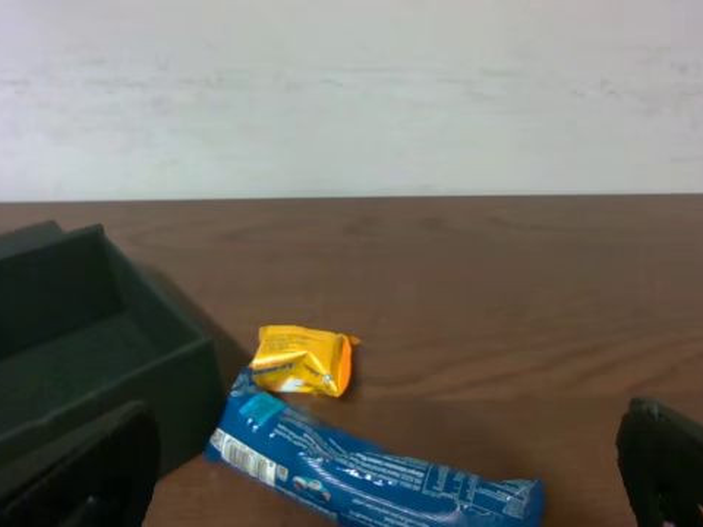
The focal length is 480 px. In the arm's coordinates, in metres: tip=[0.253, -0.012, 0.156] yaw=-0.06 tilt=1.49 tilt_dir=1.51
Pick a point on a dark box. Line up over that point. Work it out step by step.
Dark box: at (56, 338)
Going straight down, the gripper lands: below the picture
Offset right in the picture: about -0.260 m
Offset up in the picture: about 0.224 m
Picture right, in the arm's axes = (cos(yaw), sin(yaw)) = (cos(-0.06), sin(-0.06)) = (0.998, -0.060)
Picture up, in the arm's axes = (-sin(yaw), cos(yaw)) = (0.060, 0.998)
Move = offset right * picture right + offset up * picture up = -0.260 * (0.998, -0.060) + 0.224 * (0.060, 0.998) = (-0.246, 0.239) m
Target = tip + move = (0.253, -0.012) + (-0.246, 0.239) = (0.007, 0.227) m
Length of the move = sqrt((-0.246)^2 + 0.239^2) = 0.343 m
Already lined up (within 0.02 m)? 0.343 >= 0.02, so no
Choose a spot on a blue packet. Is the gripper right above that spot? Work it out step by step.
Blue packet: at (368, 488)
Going straight down, the gripper lands: below the picture
Offset right in the picture: about -0.011 m
Offset up in the picture: about 0.077 m
Picture right, in the arm's axes = (cos(yaw), sin(yaw)) = (cos(-0.06), sin(-0.06)) = (0.998, -0.060)
Picture up, in the arm's axes = (-sin(yaw), cos(yaw)) = (0.060, 0.998)
Move = offset right * picture right + offset up * picture up = -0.011 * (0.998, -0.060) + 0.077 * (0.060, 0.998) = (-0.006, 0.078) m
Target = tip + move = (0.253, -0.012) + (-0.006, 0.078) = (0.247, 0.066) m
Length of the move = sqrt((-0.006)^2 + 0.078^2) = 0.078 m
Lined up (within 0.02 m)? 0.078 >= 0.02, so no
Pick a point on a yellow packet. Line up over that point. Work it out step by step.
Yellow packet: at (299, 365)
Going straight down, the gripper lands: below the picture
Offset right in the picture: about -0.058 m
Offset up in the picture: about 0.170 m
Picture right, in the arm's axes = (cos(yaw), sin(yaw)) = (cos(-0.06), sin(-0.06)) = (0.998, -0.060)
Picture up, in the arm's axes = (-sin(yaw), cos(yaw)) = (0.060, 0.998)
Move = offset right * picture right + offset up * picture up = -0.058 * (0.998, -0.060) + 0.170 * (0.060, 0.998) = (-0.048, 0.173) m
Target = tip + move = (0.253, -0.012) + (-0.048, 0.173) = (0.205, 0.161) m
Length of the move = sqrt((-0.048)^2 + 0.173^2) = 0.180 m
Already lined up (within 0.02 m)? 0.180 >= 0.02, so no
